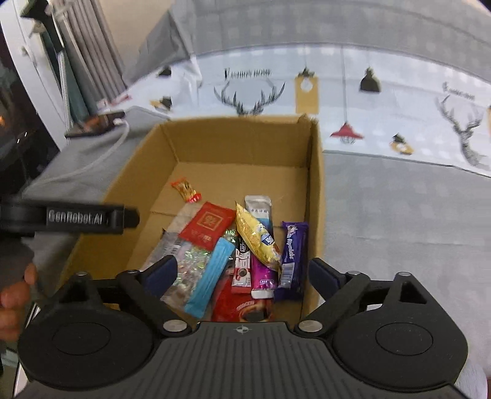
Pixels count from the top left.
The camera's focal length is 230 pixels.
Question: From the camera's view, which side of the small red-and-gold candy @ 186,190 should you push, right or left, to slide it toward the purple bar @ 293,255?
Answer: Left

Question: If a robot sorting these two by position mixed up its rule and ordered them right-to-left instead of left-to-right, which comes first, the purple bar @ 293,255 or the small red-and-gold candy @ 186,190?
Answer: The purple bar

